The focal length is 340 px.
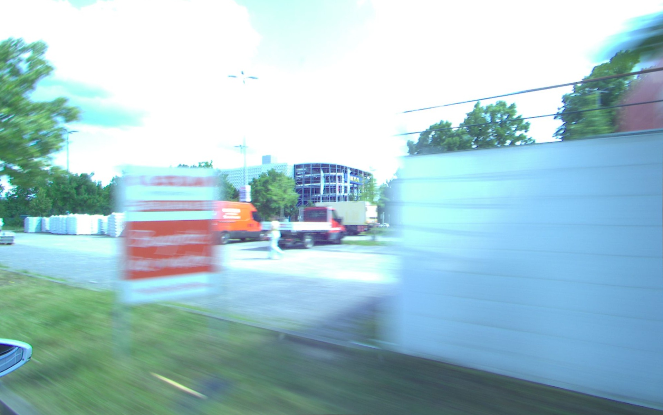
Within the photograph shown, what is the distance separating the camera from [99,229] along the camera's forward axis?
32.7 meters

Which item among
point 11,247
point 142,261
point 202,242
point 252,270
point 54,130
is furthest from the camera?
point 11,247

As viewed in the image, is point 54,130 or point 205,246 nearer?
point 205,246

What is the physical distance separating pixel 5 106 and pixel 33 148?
41.5 inches

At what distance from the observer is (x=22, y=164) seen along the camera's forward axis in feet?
23.4

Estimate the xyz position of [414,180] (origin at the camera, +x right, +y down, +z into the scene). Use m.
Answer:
(0.76, -0.30, 3.12)

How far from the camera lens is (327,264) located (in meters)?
11.8

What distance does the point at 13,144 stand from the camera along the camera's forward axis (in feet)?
21.7

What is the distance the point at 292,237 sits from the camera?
57.6ft

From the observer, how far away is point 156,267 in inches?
122

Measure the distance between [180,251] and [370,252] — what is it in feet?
44.1

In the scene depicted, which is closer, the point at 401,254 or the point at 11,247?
the point at 401,254

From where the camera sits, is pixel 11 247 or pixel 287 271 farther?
pixel 11 247

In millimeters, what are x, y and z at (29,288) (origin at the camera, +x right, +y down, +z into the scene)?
(-5547, 1310, 6212)

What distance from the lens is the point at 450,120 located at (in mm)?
2905

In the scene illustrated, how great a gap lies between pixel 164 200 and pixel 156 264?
0.57 metres

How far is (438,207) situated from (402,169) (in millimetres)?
483

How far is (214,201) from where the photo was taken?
11.1 feet

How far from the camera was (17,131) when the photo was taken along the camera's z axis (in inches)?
268

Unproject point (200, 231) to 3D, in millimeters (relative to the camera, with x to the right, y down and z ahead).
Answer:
(-1289, 165, 3331)

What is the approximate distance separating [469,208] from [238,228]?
20.2 metres

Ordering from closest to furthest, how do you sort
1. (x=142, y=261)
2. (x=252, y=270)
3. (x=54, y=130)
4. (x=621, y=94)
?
(x=621, y=94)
(x=142, y=261)
(x=54, y=130)
(x=252, y=270)

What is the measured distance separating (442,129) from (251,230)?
20.9 meters
